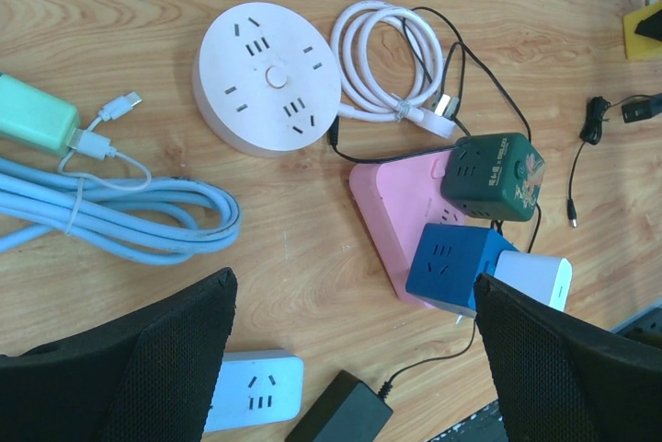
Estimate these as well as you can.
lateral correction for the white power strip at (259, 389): Left
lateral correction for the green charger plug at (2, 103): Left
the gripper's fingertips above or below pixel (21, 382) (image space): Above
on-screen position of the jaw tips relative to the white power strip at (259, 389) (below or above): Above
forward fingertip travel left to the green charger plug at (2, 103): 7.9 cm
